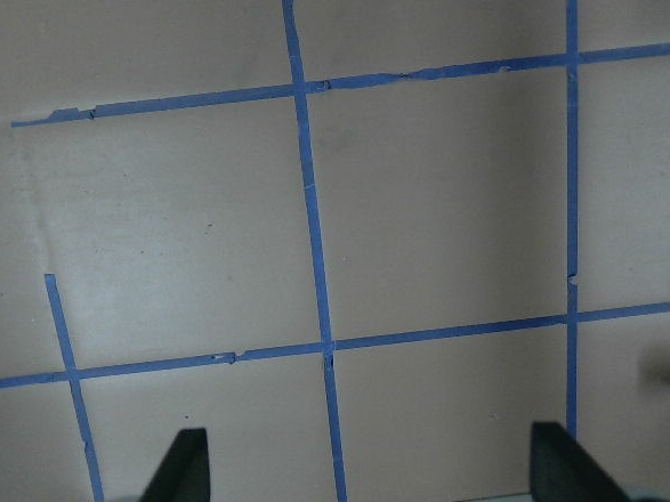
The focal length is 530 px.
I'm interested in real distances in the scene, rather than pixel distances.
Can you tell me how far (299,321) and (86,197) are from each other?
0.727 ft

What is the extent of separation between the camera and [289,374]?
0.52 meters

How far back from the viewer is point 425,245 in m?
0.49

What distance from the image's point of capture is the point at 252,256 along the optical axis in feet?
1.59

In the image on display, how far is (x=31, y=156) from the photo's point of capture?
1.496 ft

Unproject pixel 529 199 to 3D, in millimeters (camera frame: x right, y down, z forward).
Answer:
(176, -47, 486)

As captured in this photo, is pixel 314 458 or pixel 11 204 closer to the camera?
pixel 11 204

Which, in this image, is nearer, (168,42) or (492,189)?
(168,42)

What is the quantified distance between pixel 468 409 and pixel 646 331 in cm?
18.9

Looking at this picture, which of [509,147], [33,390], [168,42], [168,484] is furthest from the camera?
[33,390]

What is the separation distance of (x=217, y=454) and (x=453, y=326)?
26.7 cm

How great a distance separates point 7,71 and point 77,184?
0.352 ft

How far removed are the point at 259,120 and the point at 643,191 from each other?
35.4 cm

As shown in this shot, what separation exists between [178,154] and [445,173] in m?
0.24

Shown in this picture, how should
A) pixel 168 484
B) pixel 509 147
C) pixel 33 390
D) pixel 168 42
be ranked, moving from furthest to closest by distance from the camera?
pixel 33 390 → pixel 509 147 → pixel 168 42 → pixel 168 484

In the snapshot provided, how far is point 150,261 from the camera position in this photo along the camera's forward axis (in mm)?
483

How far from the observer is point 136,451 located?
1.728 feet

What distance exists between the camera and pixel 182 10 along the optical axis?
1.426 feet

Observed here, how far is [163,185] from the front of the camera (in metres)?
0.47

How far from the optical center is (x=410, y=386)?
525 millimetres

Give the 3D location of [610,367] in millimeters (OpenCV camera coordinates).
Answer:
(272, 116, 530)

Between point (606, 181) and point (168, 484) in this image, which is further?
point (606, 181)

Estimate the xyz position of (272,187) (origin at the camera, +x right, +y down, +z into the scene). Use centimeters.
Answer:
(-5.6, -5.7, 47.2)
